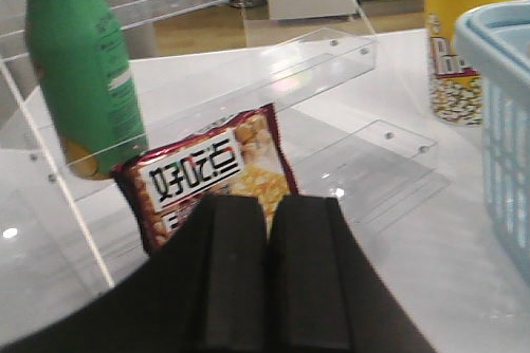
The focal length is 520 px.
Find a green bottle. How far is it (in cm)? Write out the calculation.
Location: (75, 43)
Edges: (28, 46), (116, 19)
Size in pixels = √((116 − 28)² + (46 − 19)²) = 92 px
Physical size ≈ 6.1 cm
Distance = focal length × physical size ÷ size in pixels = 520 × 6.1 ÷ 92 = 34.5 cm
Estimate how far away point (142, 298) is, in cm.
7.5
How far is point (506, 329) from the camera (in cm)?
36.5
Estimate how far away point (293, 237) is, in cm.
9.6
